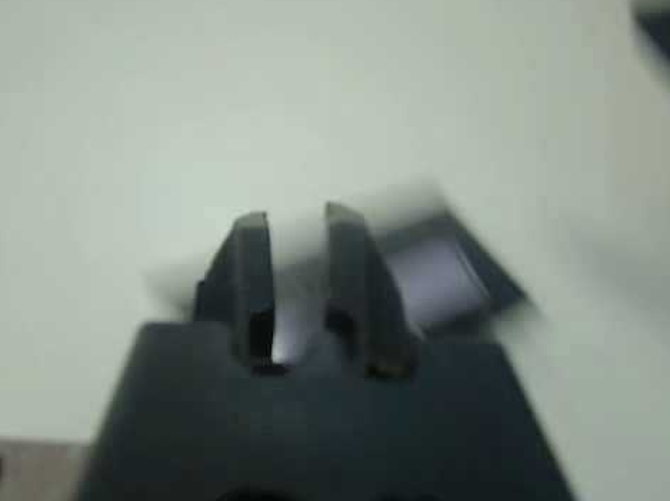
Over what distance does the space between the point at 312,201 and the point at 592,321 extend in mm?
137

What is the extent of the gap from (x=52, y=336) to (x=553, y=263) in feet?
0.723

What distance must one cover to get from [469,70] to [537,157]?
9.7cm

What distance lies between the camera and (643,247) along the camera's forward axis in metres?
0.242

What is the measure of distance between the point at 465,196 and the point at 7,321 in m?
0.214

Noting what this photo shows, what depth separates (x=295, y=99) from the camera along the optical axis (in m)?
0.255

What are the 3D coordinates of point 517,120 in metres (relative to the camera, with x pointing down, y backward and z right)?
(-0.088, -0.299, 0.123)

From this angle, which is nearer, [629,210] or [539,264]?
[539,264]

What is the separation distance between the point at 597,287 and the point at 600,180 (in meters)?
0.093

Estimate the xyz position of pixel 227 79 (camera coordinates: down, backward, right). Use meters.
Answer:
(-0.104, -0.252, -0.065)

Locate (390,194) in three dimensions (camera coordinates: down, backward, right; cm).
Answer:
(-2.9, -22.3, 2.9)

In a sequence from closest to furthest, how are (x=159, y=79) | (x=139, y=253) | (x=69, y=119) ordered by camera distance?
(x=139, y=253) → (x=69, y=119) → (x=159, y=79)

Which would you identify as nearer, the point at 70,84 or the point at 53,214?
the point at 53,214

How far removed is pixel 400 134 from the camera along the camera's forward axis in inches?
10.18

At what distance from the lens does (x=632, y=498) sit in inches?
5.95

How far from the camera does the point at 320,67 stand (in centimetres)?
28.4

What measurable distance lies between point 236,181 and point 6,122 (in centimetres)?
11.4

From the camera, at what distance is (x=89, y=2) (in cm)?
26.5

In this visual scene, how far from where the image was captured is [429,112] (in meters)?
0.281

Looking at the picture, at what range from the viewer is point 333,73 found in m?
0.284

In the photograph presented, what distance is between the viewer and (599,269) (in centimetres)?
22.3

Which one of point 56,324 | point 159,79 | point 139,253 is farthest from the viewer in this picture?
point 159,79

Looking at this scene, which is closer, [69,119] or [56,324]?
[56,324]
